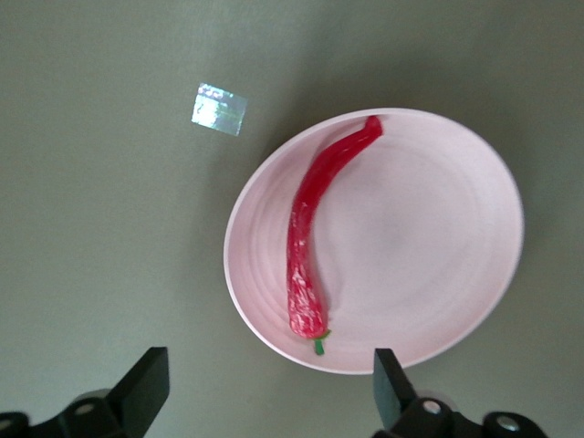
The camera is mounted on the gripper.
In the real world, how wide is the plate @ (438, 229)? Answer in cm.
Roughly 19.3 centimetres.
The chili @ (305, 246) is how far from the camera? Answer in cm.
About 22.5 centimetres from the camera.
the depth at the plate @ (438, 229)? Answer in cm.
Looks like 24.6 centimetres.
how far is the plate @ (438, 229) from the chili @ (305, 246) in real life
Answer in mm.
~96 millimetres
